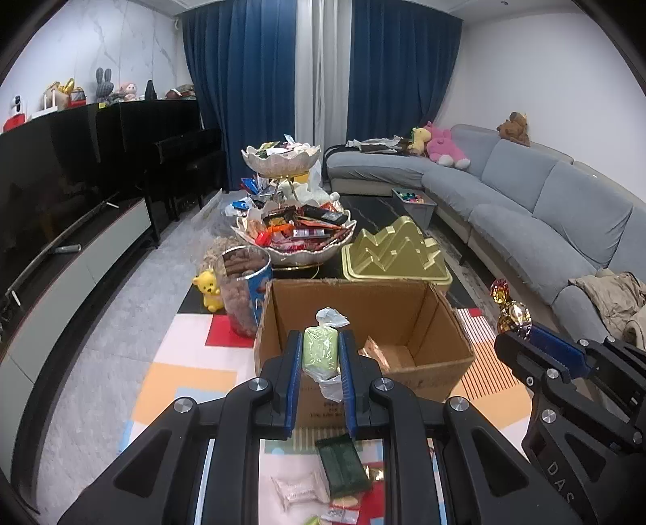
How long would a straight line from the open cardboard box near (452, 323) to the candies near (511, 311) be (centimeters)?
About 17.9 cm
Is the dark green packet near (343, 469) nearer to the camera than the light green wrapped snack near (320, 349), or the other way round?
The light green wrapped snack
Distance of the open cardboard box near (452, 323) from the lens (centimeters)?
About 27.8 cm
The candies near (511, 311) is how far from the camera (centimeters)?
About 11.3 cm
